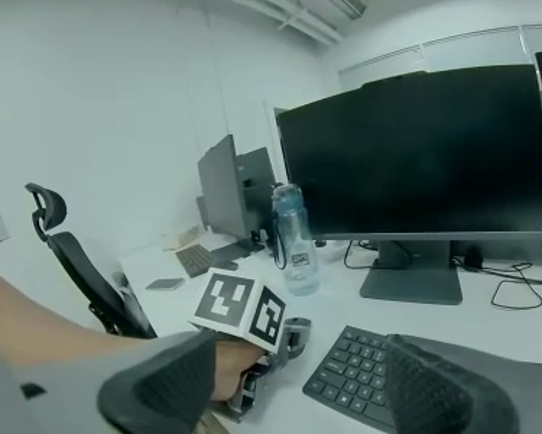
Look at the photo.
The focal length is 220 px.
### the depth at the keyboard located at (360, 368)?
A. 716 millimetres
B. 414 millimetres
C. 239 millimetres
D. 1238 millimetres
C. 239 millimetres

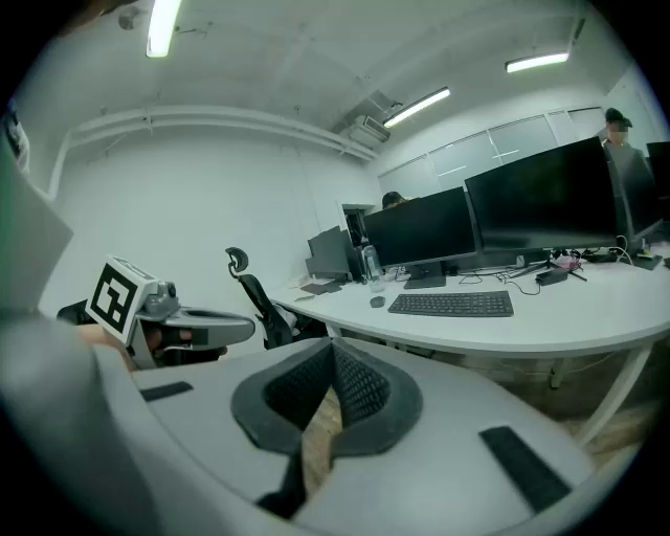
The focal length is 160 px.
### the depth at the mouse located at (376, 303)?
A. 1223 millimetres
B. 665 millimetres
B. 665 millimetres

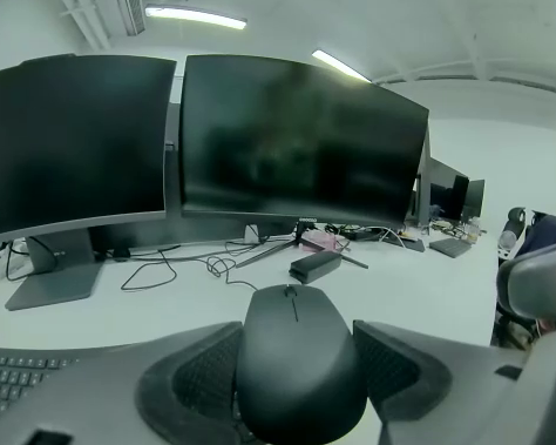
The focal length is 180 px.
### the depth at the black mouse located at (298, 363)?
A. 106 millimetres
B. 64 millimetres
B. 64 millimetres

